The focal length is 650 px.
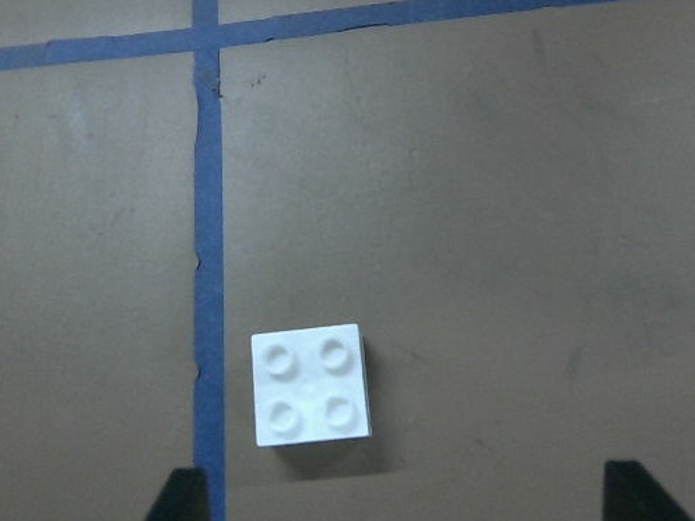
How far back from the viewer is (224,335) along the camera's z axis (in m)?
0.212

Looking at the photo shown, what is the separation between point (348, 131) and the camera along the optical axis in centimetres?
22.6

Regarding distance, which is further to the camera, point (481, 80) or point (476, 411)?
point (481, 80)

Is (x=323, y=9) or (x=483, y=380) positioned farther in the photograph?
(x=323, y=9)

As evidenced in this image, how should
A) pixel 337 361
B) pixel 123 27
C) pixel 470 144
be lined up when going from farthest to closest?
pixel 123 27 > pixel 470 144 > pixel 337 361

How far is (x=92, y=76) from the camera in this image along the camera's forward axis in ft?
0.794

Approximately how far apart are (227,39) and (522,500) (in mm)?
186

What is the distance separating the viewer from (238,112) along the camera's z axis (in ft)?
0.762

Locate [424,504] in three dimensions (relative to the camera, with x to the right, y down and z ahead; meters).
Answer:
(0.023, 0.072, 0.193)

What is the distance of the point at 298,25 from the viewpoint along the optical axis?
239 mm

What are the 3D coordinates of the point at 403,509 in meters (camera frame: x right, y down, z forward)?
(0.016, 0.073, 0.193)

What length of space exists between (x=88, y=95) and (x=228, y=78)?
53 millimetres

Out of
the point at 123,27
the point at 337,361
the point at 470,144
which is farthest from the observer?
the point at 123,27

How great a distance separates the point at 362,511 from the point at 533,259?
9.4cm

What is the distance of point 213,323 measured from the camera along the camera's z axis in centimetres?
21.4

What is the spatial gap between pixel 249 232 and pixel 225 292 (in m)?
0.022

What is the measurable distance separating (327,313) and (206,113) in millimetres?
86

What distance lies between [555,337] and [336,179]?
3.47 inches

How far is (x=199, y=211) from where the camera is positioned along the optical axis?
22.4 centimetres

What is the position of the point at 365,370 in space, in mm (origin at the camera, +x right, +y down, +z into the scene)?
(6, 35, 204)

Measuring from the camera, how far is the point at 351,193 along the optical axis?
0.220 meters

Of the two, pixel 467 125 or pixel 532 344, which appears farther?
pixel 467 125

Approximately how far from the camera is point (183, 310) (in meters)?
0.216
